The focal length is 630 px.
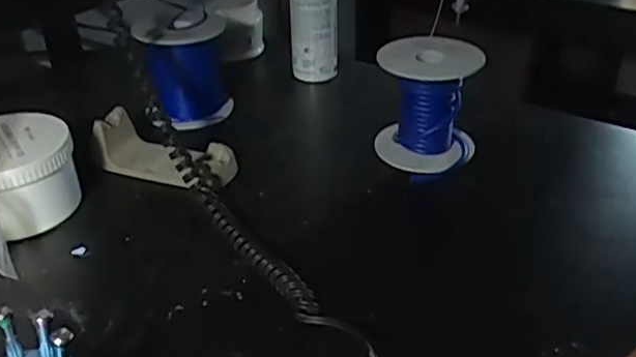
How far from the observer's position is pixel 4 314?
0.31 metres

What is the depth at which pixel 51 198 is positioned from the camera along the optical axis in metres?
0.47

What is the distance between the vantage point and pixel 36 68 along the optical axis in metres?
0.74

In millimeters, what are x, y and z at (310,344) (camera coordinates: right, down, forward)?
(-5, 97, 370)

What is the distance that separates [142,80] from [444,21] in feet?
2.44

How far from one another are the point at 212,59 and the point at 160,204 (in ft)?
0.55

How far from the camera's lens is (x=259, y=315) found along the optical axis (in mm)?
394

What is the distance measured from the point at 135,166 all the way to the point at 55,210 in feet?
0.28

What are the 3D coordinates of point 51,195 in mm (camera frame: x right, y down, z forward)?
(-198, 12, 470)

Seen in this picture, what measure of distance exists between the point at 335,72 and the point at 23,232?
362 millimetres

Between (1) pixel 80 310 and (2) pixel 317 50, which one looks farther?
(2) pixel 317 50

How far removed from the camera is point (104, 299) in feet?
1.35

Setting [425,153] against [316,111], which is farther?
[316,111]

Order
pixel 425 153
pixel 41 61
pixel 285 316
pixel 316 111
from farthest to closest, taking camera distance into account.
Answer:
pixel 41 61
pixel 316 111
pixel 425 153
pixel 285 316

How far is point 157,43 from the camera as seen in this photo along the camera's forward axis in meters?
0.57

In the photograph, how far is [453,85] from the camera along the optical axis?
50.6cm

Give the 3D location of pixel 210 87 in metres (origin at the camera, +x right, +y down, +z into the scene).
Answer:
(-0.103, -0.088, 0.612)

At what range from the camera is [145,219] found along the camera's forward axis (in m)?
0.48

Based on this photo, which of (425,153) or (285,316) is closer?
(285,316)

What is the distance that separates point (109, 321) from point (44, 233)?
11.9cm

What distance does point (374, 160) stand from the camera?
56.4 cm

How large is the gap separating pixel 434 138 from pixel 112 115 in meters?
0.28

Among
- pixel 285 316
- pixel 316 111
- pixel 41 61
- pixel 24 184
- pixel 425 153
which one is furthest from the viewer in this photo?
pixel 41 61
